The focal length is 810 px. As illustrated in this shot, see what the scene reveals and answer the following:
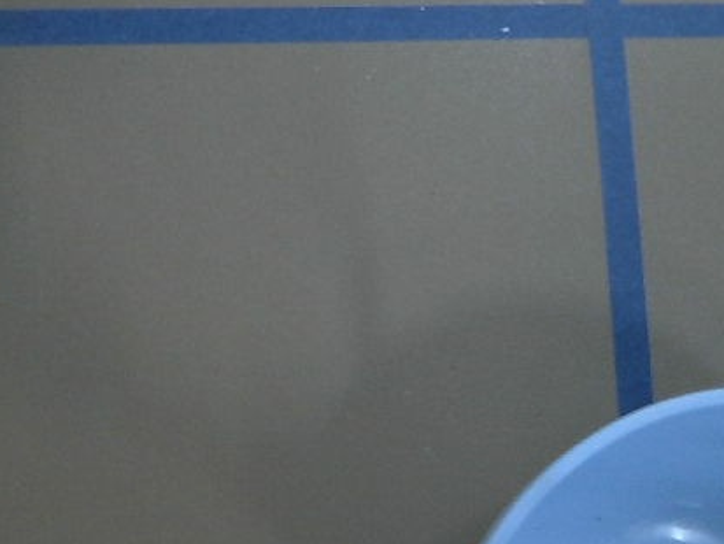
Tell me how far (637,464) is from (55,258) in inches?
5.97

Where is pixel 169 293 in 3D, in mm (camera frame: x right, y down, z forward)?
(-50, 6, 210)

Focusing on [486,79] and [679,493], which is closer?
[679,493]

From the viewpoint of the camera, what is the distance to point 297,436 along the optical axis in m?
0.207

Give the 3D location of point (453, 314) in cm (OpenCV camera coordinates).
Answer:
(2.4, 1.1, 21.4)

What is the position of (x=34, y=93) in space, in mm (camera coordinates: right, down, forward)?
(-85, -46, 216)

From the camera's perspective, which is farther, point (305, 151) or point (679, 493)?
point (305, 151)

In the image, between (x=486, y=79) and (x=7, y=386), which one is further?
(x=486, y=79)

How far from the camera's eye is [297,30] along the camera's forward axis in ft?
0.732

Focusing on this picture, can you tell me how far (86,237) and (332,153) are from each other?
0.067 m

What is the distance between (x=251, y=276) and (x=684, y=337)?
0.117 metres

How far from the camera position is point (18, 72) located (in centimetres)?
21.6

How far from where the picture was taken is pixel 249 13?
0.223 meters

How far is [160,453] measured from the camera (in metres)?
0.204

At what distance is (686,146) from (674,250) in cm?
3.0

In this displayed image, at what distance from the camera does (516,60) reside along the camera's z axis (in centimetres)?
22.6

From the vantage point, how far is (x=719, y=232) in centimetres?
22.3

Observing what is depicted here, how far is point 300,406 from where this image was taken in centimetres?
20.8

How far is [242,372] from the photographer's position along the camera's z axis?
208 millimetres

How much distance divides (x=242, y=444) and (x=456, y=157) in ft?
0.310

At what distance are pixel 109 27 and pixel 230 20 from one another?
0.104 ft
